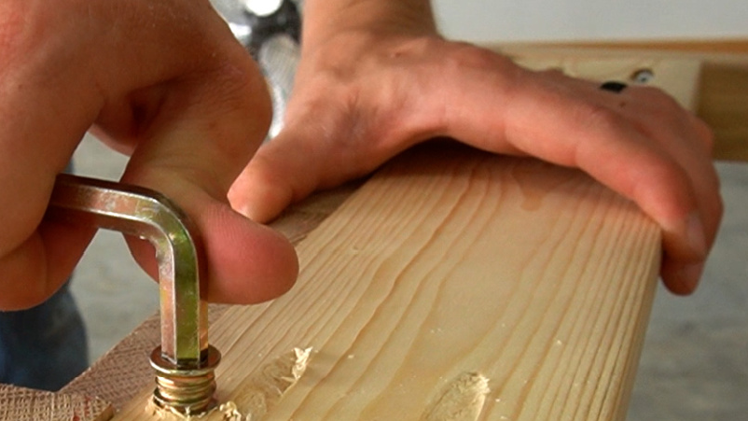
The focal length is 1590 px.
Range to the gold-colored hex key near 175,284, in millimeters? 302 millimeters from the camera.
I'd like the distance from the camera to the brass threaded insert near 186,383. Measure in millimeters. Approximately 312 millimeters.
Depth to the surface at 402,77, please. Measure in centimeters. Somewhere near 46.2 centimeters.
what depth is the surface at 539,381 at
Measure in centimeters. Close to 33.0 centimeters.
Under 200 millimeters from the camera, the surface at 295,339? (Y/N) N
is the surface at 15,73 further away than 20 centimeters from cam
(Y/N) Y
